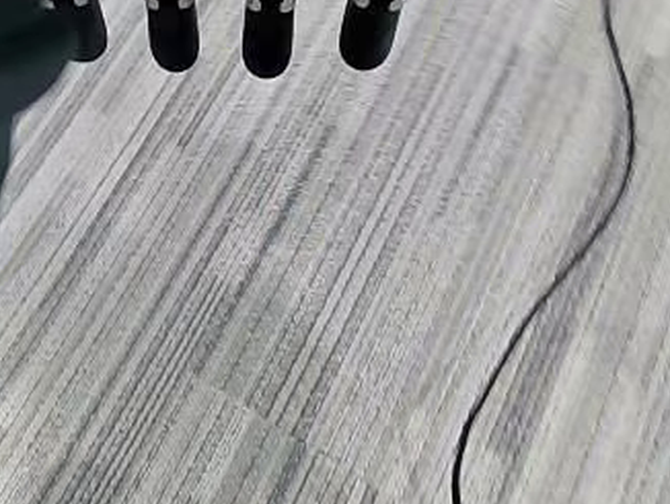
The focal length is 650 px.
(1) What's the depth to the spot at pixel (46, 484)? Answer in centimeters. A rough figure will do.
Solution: 57
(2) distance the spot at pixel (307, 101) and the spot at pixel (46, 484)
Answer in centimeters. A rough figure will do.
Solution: 46
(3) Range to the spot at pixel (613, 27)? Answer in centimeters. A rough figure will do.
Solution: 76
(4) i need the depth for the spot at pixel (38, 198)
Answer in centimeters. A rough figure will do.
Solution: 64
